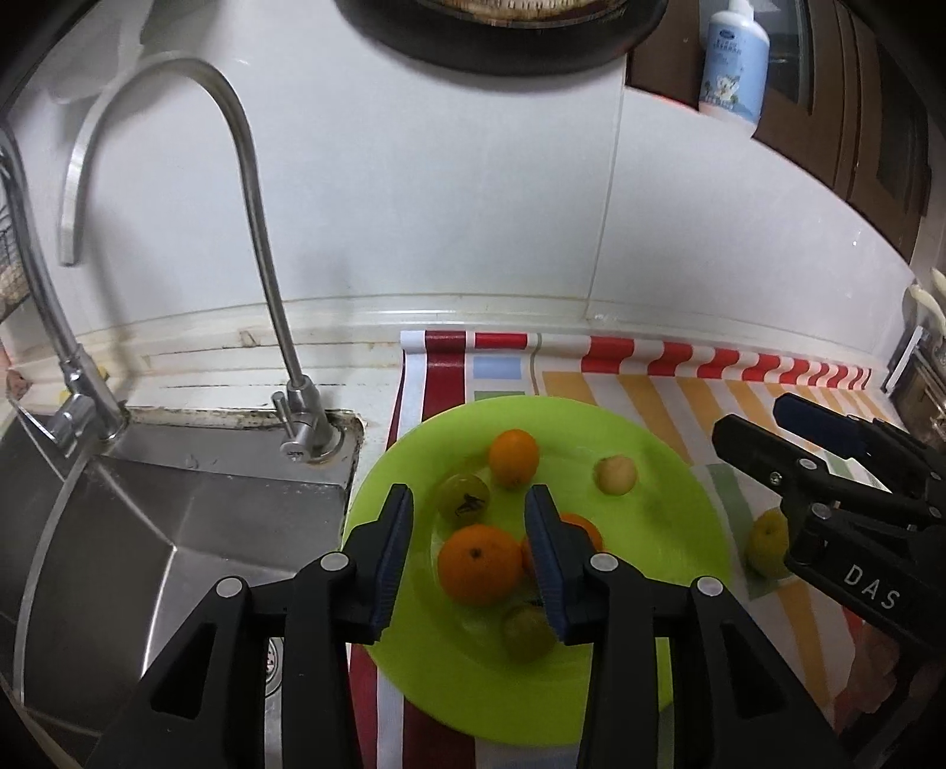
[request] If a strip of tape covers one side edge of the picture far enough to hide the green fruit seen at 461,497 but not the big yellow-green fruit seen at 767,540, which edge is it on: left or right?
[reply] Left
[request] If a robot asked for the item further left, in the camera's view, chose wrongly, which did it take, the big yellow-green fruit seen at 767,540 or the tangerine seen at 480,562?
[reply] The big yellow-green fruit
